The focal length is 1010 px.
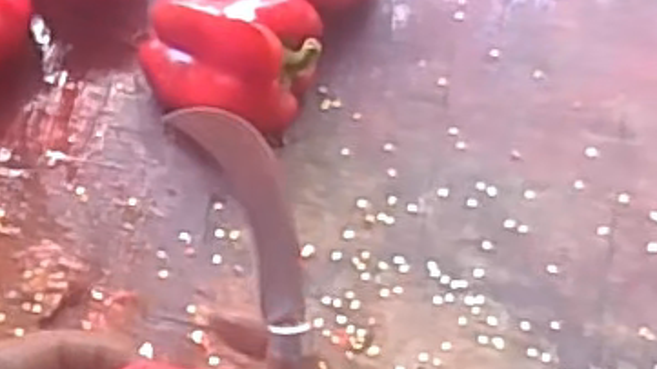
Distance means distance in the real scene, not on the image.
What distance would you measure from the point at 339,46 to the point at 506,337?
7.52 inches

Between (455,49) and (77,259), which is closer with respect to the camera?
(77,259)

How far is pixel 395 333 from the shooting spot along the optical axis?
52.3 cm

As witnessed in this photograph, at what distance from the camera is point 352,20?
603mm

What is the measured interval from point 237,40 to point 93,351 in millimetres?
185

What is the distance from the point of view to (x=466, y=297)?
1.761 ft

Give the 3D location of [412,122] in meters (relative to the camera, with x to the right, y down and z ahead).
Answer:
(0.045, -0.034, 0.576)

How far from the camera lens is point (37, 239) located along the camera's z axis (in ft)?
1.706

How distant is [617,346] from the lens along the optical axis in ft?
1.756

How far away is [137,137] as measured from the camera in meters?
0.549

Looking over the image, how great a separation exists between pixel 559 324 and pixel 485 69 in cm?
15.4

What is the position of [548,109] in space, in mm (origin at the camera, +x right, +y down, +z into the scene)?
(121, -41, 594)

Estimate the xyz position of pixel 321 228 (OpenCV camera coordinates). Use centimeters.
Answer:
(-0.4, 2.3, 54.5)

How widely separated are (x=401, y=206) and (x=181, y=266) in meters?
0.123

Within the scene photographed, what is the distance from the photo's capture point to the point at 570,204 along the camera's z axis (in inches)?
22.36

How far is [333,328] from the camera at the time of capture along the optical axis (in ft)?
1.706

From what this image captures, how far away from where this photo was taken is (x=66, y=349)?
390 millimetres

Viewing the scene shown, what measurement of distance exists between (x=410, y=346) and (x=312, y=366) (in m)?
0.143

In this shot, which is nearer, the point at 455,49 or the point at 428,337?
the point at 428,337

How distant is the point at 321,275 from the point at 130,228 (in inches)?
4.10

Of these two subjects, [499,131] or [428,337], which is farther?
[499,131]
